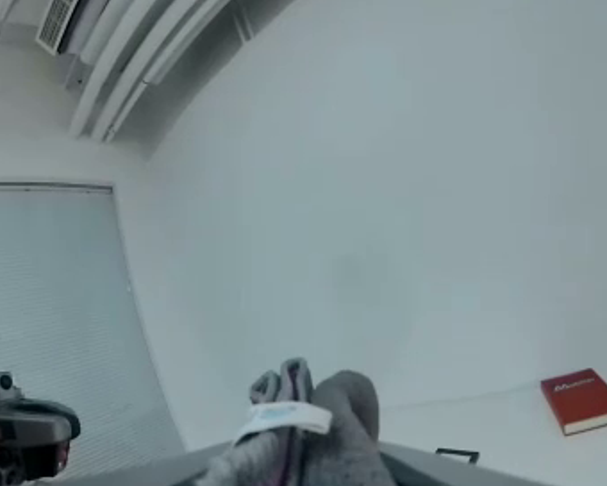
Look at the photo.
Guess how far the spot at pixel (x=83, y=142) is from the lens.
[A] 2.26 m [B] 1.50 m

B

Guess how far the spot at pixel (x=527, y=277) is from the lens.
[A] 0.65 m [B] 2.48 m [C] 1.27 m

A

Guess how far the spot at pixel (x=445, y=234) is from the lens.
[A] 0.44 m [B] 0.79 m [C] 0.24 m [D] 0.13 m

B

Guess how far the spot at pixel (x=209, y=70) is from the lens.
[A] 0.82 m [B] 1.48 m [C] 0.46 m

B

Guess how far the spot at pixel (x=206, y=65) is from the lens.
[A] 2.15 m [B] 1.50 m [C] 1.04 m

B

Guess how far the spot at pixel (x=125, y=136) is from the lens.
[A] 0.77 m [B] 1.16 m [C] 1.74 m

C

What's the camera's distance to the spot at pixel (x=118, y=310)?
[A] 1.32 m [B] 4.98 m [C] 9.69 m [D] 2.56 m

A

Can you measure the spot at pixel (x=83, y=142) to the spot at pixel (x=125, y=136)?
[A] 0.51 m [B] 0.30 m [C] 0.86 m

B

